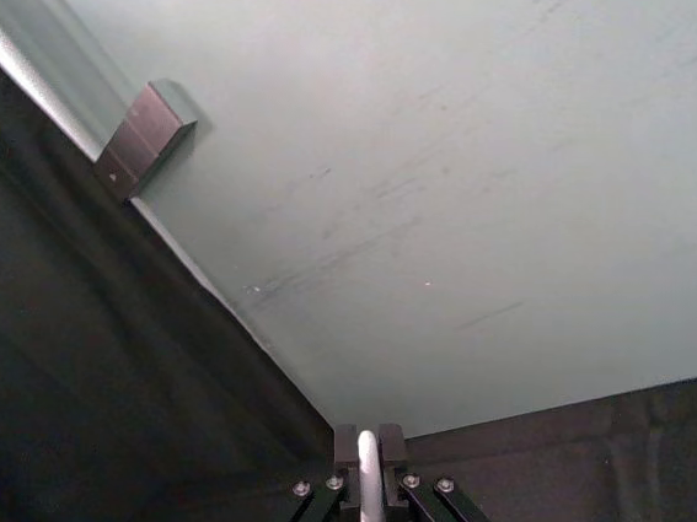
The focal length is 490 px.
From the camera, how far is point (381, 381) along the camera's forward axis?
3.084ft

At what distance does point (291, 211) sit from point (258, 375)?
14.59 inches

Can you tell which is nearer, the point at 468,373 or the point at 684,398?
the point at 684,398

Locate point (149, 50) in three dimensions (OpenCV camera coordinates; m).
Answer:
(-0.329, -0.347, 0.782)

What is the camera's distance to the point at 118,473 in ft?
2.902

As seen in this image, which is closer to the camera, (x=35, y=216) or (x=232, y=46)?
(x=232, y=46)

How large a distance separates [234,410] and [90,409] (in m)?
0.273

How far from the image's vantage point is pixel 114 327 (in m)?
0.924

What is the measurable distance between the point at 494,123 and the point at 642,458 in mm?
428

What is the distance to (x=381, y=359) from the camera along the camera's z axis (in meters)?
0.910

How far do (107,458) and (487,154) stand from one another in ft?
2.767

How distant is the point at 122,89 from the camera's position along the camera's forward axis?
2.772 feet

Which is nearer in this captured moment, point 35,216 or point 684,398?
point 684,398

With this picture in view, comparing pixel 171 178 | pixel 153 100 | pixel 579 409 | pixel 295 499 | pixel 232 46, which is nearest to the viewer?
pixel 295 499

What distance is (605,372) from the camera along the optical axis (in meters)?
0.734

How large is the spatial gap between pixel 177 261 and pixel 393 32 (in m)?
0.618

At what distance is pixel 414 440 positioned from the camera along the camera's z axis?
489 millimetres

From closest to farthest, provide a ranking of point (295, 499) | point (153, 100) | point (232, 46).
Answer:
point (295, 499)
point (232, 46)
point (153, 100)

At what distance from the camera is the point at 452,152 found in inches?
26.12

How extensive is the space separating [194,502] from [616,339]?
67.3 cm

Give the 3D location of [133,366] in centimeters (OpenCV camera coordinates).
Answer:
(-41.9, 20.6, 92.9)

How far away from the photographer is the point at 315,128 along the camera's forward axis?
72.8cm

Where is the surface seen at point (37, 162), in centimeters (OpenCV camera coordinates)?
(-59.7, -18.9, 90.3)
